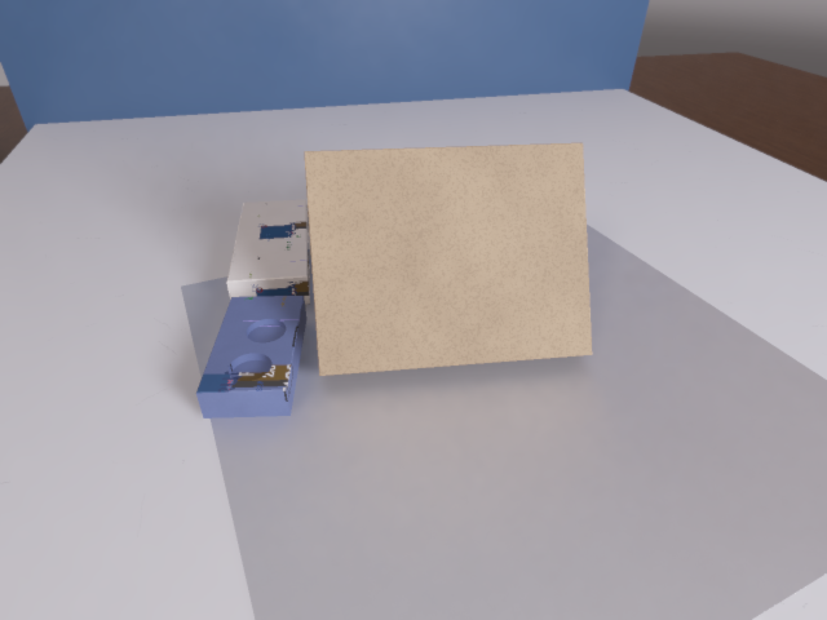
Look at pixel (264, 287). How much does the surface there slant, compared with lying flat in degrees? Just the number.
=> 90
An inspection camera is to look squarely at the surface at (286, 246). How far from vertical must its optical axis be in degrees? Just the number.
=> 0
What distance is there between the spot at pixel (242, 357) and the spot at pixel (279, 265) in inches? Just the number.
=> 3.7
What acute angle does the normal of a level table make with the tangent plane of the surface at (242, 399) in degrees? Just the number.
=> 0
